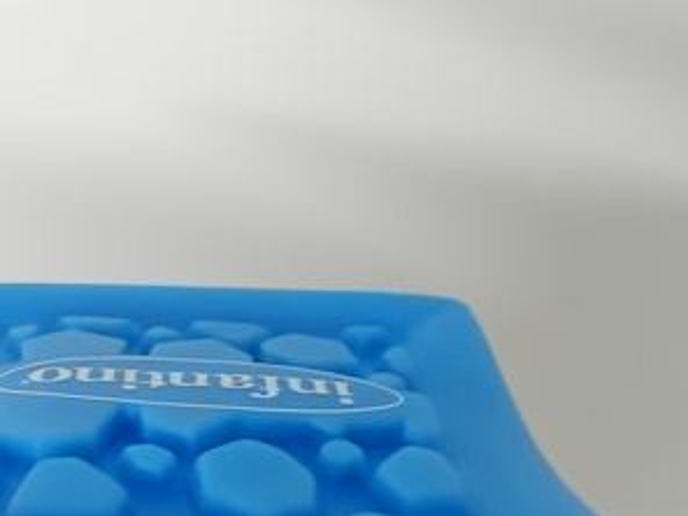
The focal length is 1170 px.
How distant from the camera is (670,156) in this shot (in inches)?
9.56

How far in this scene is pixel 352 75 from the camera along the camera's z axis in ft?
0.757

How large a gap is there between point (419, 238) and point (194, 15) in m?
0.064

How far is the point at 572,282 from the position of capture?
0.248 meters

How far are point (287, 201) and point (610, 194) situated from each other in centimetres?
6.4

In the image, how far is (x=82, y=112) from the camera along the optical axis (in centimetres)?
22.7

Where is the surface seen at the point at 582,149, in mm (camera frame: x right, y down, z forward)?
(47, -21, 240)

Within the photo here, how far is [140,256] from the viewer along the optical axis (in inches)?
9.28

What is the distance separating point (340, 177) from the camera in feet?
0.775

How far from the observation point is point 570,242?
0.805 feet

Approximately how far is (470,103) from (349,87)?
0.024 metres

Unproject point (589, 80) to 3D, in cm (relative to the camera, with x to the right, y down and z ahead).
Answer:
(4.7, -3.5, 23.7)

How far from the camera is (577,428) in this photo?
0.843 feet

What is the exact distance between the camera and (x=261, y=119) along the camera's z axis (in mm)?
231

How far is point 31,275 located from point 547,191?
105mm

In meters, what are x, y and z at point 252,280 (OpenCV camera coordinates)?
(-0.019, 0.005, 0.240)

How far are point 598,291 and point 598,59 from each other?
4.7cm

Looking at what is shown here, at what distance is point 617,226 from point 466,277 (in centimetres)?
3.1
